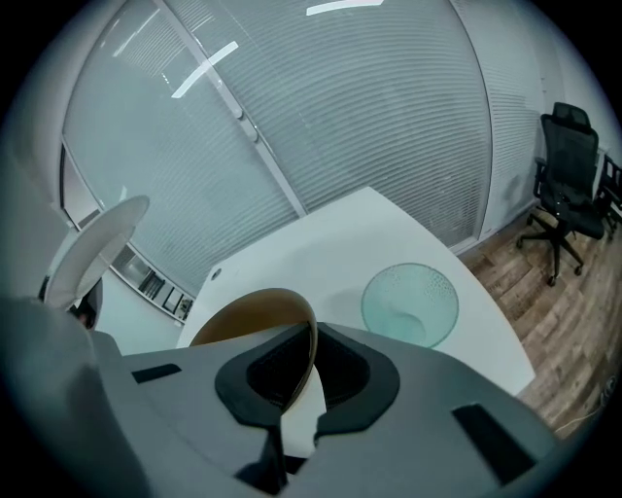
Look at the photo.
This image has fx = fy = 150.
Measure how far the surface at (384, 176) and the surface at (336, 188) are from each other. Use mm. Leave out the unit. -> 200
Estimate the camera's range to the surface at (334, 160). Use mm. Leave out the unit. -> 485
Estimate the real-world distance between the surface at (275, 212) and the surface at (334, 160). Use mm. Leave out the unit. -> 313
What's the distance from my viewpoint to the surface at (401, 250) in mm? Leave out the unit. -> 245
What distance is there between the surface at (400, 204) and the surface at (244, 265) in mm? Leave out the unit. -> 702
